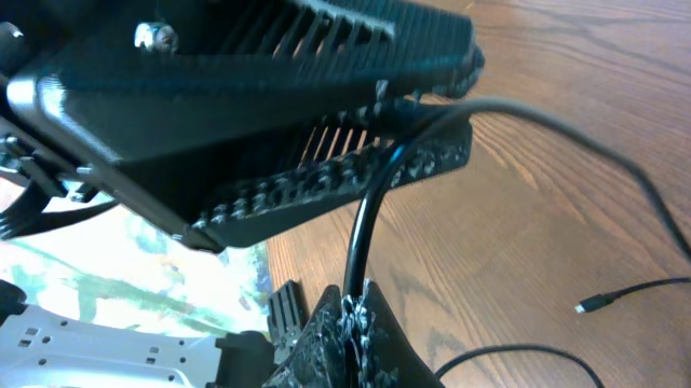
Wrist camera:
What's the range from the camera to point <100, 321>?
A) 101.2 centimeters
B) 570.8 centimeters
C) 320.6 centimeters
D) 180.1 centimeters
A
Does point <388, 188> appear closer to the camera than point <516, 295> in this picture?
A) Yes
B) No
A
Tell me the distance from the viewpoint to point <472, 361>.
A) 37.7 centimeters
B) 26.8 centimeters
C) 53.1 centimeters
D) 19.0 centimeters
A
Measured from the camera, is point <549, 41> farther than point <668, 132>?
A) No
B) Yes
B
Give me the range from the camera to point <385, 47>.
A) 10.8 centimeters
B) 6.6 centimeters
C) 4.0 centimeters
B
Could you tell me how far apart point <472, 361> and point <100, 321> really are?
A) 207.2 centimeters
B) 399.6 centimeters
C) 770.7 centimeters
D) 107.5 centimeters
D
